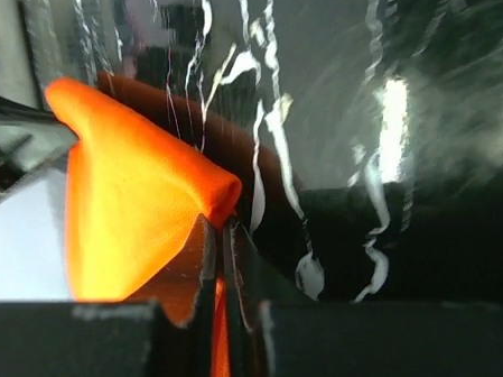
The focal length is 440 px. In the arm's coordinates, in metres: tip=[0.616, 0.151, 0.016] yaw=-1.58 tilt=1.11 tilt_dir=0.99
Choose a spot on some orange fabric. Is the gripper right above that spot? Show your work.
Orange fabric: at (140, 185)
Spot straight below the gripper: (236, 214)
Error right in the picture: about -0.045 m
Error up in the picture: about -0.002 m
Picture right, in the arm's axes = (cos(yaw), sin(yaw)) = (cos(-1.58), sin(-1.58)) = (-0.009, -1.000)
Picture up, in the arm's axes = (-sin(yaw), cos(yaw)) = (1.000, -0.009)
Move = error right * picture right + error up * picture up = -0.045 * (-0.009, -1.000) + (-0.002) * (1.000, -0.009) = (-0.002, 0.045) m
Goal = tip + move = (0.616, 0.151) + (-0.002, 0.045) = (0.614, 0.196) m
Length of the move = sqrt((-0.002)^2 + 0.045^2) = 0.045 m
Lined up (within 0.02 m)? 0.045 >= 0.02, so no
